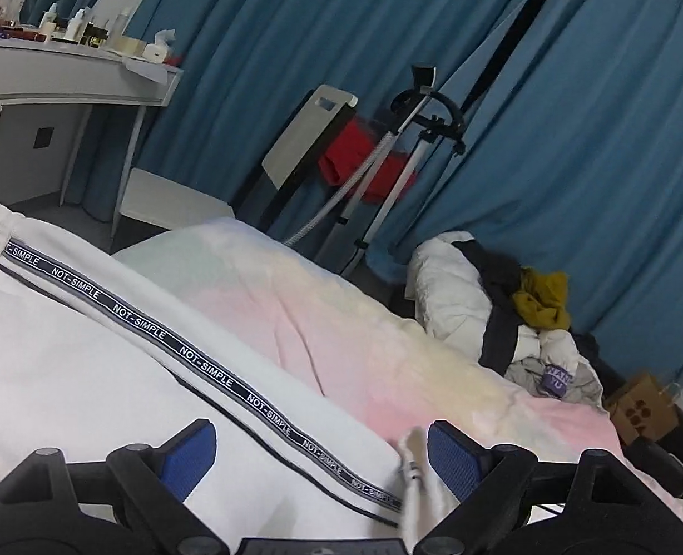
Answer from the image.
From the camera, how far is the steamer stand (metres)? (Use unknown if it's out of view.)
1.33 m

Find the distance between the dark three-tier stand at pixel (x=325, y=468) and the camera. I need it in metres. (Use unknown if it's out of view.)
unknown

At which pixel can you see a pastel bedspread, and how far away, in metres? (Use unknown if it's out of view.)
(x=363, y=341), 0.54 m

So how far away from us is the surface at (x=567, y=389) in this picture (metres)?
1.16 m

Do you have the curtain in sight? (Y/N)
Y

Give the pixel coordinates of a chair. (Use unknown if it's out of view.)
(x=302, y=146)

